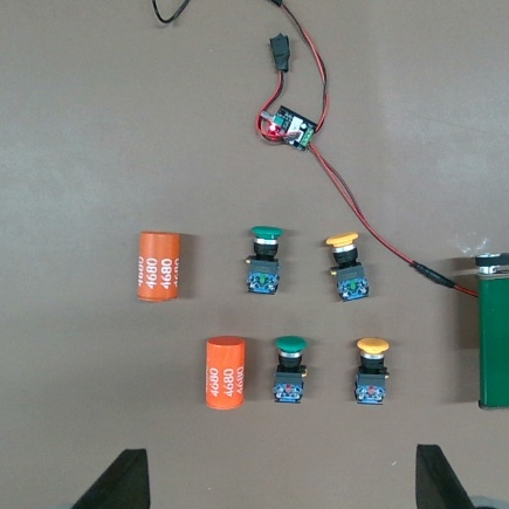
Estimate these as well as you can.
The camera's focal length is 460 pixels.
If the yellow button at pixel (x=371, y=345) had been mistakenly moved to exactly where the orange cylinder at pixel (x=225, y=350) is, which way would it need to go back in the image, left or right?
right
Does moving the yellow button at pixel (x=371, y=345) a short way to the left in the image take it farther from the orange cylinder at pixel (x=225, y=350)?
no
